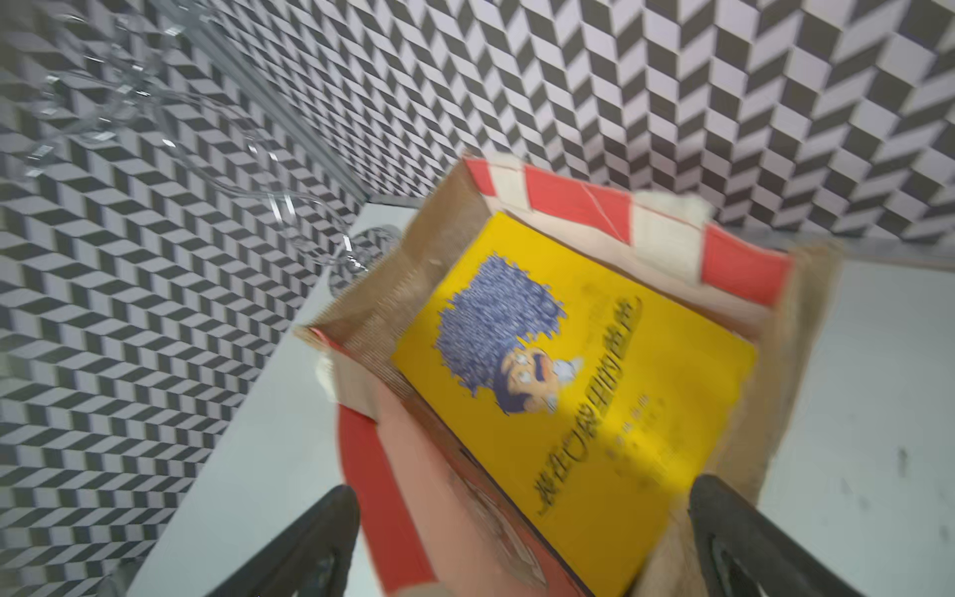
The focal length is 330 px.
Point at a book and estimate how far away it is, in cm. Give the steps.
Location: (582, 382)
Opposite edges: (499, 487), (627, 278)
Size in pixels = √((627 - 499)² + (487 - 278)²) = 245 px
Physical size ≈ 14.5 cm
Depth = focal length × physical size / size in pixels = 330 × 14.5 / 245 = 19.5 cm
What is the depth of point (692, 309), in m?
0.193
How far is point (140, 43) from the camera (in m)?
0.428
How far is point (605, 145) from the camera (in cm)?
35.2
